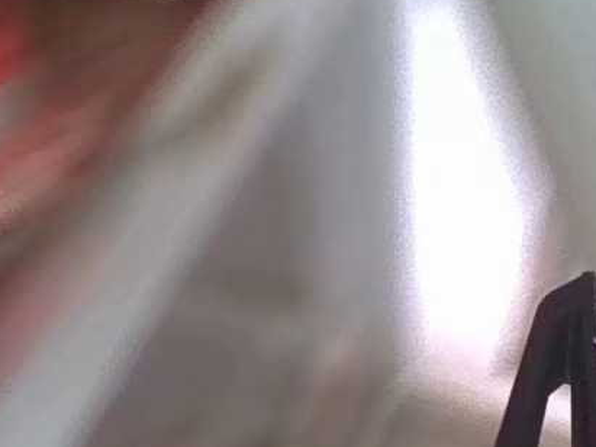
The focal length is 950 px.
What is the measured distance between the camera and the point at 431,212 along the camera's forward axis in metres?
1.039

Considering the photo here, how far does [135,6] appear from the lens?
52.9cm

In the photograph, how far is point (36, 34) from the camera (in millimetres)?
472

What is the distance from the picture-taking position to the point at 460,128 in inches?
36.17

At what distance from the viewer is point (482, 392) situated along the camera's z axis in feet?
4.039

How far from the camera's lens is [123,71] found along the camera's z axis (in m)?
0.515

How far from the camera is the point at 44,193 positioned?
482mm

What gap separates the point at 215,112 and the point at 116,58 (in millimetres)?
83

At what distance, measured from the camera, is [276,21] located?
0.634 metres

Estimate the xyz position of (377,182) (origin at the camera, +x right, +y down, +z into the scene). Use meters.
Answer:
(0.077, -0.039, 0.915)

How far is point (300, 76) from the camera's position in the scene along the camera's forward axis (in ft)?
2.242

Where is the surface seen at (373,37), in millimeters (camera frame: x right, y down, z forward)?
(64, -148, 789)

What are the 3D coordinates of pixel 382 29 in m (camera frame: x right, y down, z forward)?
(0.072, -0.157, 0.806)
